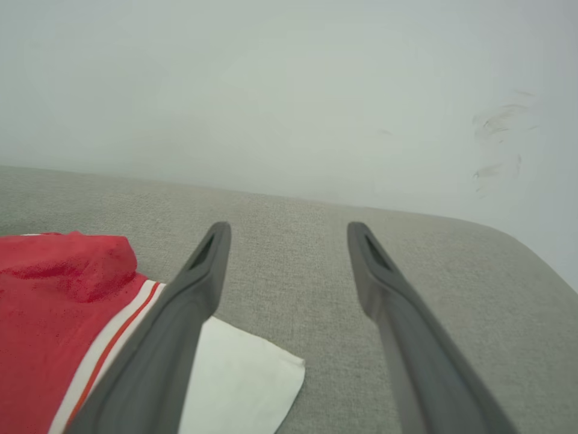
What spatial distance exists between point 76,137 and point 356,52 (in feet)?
1.883

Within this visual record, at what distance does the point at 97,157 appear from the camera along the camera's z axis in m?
0.610

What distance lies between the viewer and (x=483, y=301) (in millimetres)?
282

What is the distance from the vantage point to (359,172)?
0.586 meters

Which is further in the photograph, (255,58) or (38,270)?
(255,58)

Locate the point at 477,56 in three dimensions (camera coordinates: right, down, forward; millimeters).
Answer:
(310, -263, 472)

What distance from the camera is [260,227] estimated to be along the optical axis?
34.1 centimetres

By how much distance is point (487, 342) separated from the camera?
9.51 inches

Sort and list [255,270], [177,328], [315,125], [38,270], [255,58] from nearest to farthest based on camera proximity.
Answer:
[177,328]
[38,270]
[255,270]
[255,58]
[315,125]

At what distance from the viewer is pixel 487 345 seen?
240 millimetres

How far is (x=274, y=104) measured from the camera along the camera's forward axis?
20.98 inches

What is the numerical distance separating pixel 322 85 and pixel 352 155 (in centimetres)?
14.2

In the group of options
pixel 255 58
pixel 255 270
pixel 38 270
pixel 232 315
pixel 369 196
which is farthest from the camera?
pixel 369 196

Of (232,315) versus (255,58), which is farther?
(255,58)

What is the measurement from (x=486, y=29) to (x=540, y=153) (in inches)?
10.08

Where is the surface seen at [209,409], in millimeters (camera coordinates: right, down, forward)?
(-48, 115, 173)

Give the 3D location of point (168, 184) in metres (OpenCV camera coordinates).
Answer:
(-0.175, -0.048, 0.421)

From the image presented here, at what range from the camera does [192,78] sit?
0.519m

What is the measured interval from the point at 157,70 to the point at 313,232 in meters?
0.424

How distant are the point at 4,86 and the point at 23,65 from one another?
0.071 m

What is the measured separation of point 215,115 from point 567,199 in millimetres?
723

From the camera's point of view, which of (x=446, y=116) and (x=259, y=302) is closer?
(x=259, y=302)

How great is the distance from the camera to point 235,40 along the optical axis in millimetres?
485
